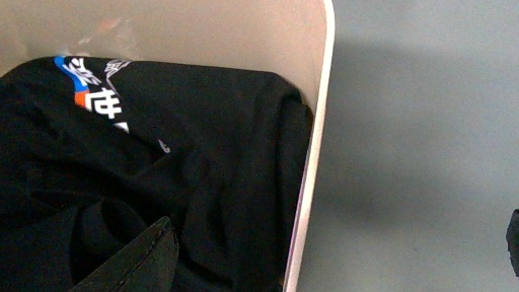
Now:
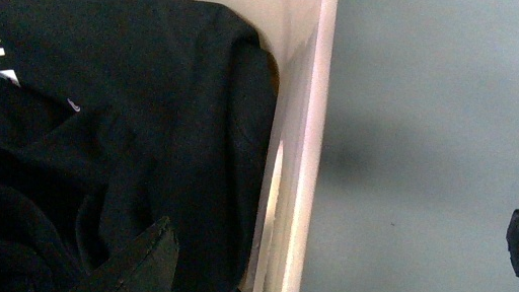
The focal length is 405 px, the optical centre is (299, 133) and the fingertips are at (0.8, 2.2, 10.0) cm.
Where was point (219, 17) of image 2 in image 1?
[272, 81]
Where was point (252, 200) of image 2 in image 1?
[292, 211]
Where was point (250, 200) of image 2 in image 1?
[291, 211]
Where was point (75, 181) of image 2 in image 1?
[165, 202]
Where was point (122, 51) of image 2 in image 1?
[204, 105]
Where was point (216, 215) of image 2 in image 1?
[267, 221]
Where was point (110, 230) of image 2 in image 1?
[191, 237]
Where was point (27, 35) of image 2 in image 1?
[139, 98]
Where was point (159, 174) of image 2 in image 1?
[227, 194]
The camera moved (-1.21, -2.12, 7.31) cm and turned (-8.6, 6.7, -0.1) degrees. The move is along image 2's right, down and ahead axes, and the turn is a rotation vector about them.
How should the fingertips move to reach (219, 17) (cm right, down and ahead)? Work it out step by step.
In image 1: (272, 81)
Lens distortion: small
Without the rotation = (272, 81) rotated by (8.6, -6.7, 0.1) degrees = (222, 16)
Parallax in x = 222 − 219 = 3 px, too small to triangulate
Estimated depth ≈ 20.6 cm
Right of the camera = (x − centre x) × depth ÷ focal length = (219 − 299) × 20.6 ÷ 405 = -4.1 cm
Down from the camera = (y − centre y) × depth ÷ focal length = (17 − 133) × 20.6 ÷ 405 = -5.9 cm
Offset = (right, down, depth) − fingertips = (-4.1, -5.9, 20.6) − (0.8, 2.2, 10.0) = (-4.9, -8.1, 10.6) cm
Would closing now pinch that exact spot? no
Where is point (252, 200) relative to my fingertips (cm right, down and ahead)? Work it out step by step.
In image 1: (292, 211)
Lens distortion: small
Without the rotation = (292, 211) rotated by (8.6, -6.7, 0.1) degrees = (245, 150)
Parallax in y = 150 − 200 = -50 px
Pixels from centre = 150 − 133 = 17 px
Depth = (focal length × move down − pixels from centre × move ahead) ÷ parallax = (405 × (-2.12) − 17 × 7.31) ÷ (-50) = (-858.6 − 124.27) ÷ (-50) = -982.87 ÷ (-50) = 19.7 cm
Right of the camera = (x − centre x) × depth ÷ focal length = (252 − 299) × 19.7 ÷ 405 = -2.3 cm
Down from the camera = (y − centre y) × depth ÷ focal length = (200 − 133) × 19.7 ÷ 405 = 3.3 cm
Offset = (right, down, depth) − fingertips = (-2.3, 3.3, 19.7) − (0.8, 2.2, 10.0) = (-3.1, 1.1, 9.7) cm
Would closing now pinch that exact spot? no
